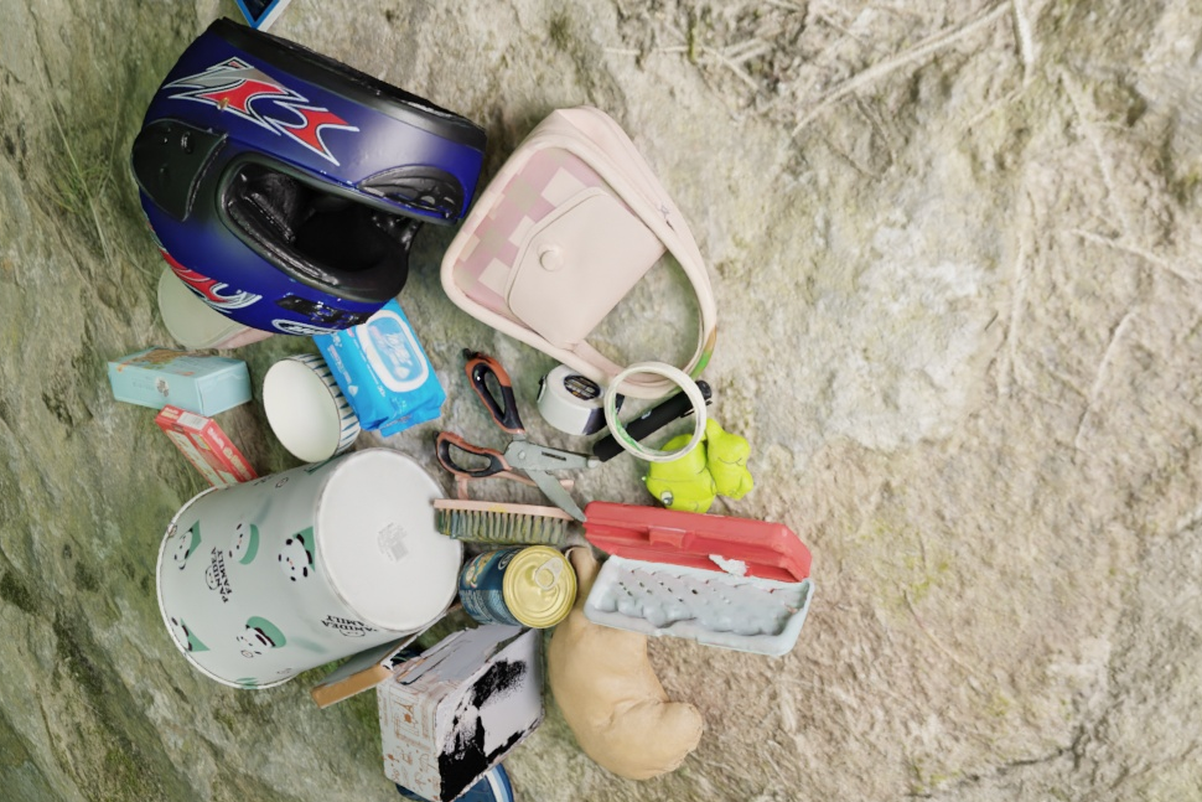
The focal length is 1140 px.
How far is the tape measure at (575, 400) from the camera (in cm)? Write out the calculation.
Edges: (568, 366), (569, 434)
Physical size: about 5.9 cm
Size in pixels = sqrt((569 - 568)^2 + (434 - 366)^2) = 68 px
Distance = focal length * physical size / size in pixels = 1140 * 5.9 / 68 = 98.9 cm
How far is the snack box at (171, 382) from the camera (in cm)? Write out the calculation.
Edges: (107, 372), (252, 391)
Physical size: about 17.2 cm
Size in pixels = sqrt((252 - 107)^2 + (391 - 372)^2) = 146 px
Distance = focal length * physical size / size in pixels = 1140 * 17.2 / 146 = 134.3 cm
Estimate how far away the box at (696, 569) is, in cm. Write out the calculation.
Edges: (584, 535), (810, 570)
Physical size: about 19.5 cm
Size in pixels = sqrt((810 - 584)^2 + (570 - 535)^2) = 229 px
Distance = focal length * physical size / size in pixels = 1140 * 19.5 / 229 = 97.1 cm
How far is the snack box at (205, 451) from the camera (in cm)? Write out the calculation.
Edges: (171, 405), (237, 483)
Physical size: about 11.9 cm
Size in pixels = sqrt((237 - 171)^2 + (483 - 405)^2) = 102 px
Distance = focal length * physical size / size in pixels = 1140 * 11.9 / 102 = 133.0 cm
